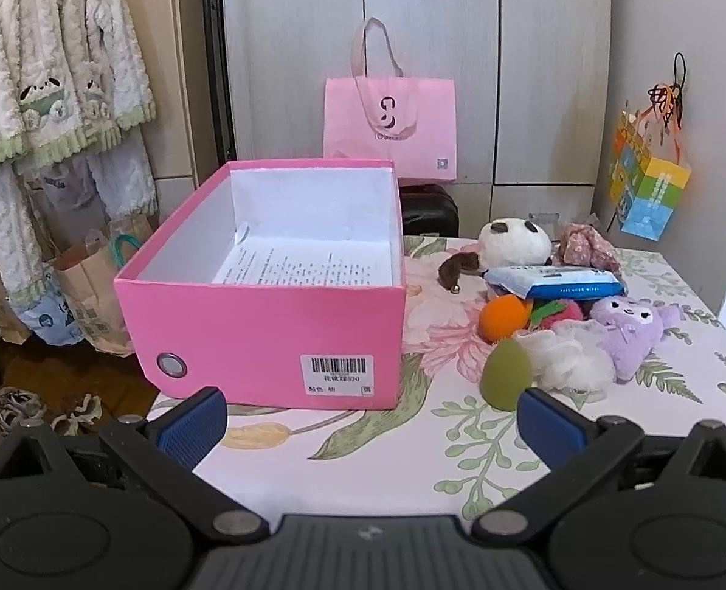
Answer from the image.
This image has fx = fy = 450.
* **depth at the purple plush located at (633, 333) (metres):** 0.347
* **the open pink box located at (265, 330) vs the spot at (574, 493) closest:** spot at (574, 493)
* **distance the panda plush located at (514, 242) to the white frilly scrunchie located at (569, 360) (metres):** 0.173
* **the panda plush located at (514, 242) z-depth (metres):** 0.454
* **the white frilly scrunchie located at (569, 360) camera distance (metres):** 0.318
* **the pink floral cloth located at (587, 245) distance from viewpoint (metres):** 0.423
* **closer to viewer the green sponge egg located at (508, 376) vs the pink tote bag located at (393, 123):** green sponge egg
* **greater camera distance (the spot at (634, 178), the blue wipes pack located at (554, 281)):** spot at (634, 178)
